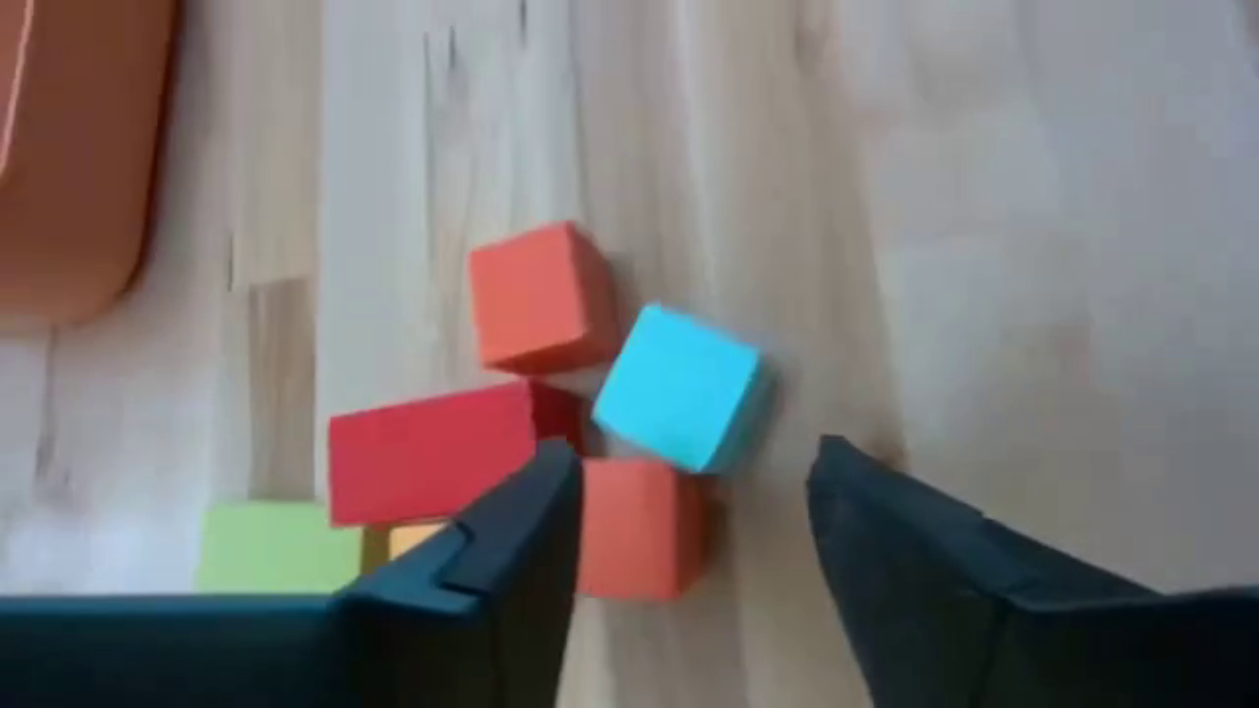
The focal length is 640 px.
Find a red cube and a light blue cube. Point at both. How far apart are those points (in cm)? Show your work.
Red cube: at (421, 453), depth ≈ 16.2 cm
Light blue cube: at (683, 394), depth ≈ 15.1 cm
Gap across the image ≈ 6.8 cm
Depth gap = 16.2 - 15.1 = 1.1 cm
Distance = √(gap across the image² + depth gap²) = √(6.8² + 1.1²) = 6.9 cm
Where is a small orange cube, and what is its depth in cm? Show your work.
Pixel: (543, 303)
Edges: (533, 230), (554, 372)
Size in pixels = √((554 - 533)² + (372 - 230)²) = 144 px
Physical size ≈ 3.8 cm
Depth = focal length · physical size / size in pixels = 640 · 3.8 / 144 = 16.9 cm
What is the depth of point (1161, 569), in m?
0.135
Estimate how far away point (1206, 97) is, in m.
0.147
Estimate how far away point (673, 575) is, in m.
0.141
